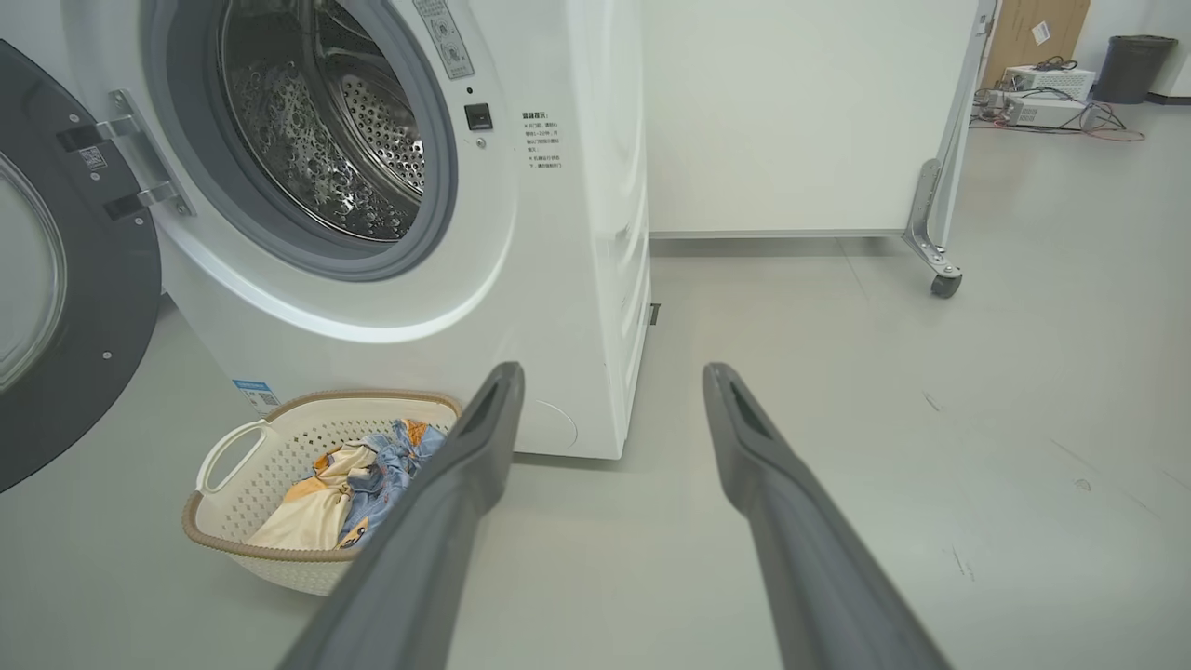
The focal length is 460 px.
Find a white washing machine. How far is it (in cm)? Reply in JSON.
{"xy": [369, 154], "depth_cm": 72.9}
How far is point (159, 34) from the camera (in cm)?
39.8
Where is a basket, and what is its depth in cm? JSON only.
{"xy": [324, 420], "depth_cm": 62.6}
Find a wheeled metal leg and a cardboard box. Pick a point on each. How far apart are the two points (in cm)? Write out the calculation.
Wheeled metal leg: pixel (916, 235), depth ≈ 99.0 cm
Cardboard box: pixel (1039, 24), depth ≈ 205.3 cm
Offset in the image plane ≈ 198.3 cm
Depth offset = 205.3 − 99.0 = 106.3 cm
Straight-line distance = √(offset in the image plane² + depth offset²) = √(198.3² + 106.3²) = 225.0 cm
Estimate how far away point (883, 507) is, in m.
0.566
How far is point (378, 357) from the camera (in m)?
0.579
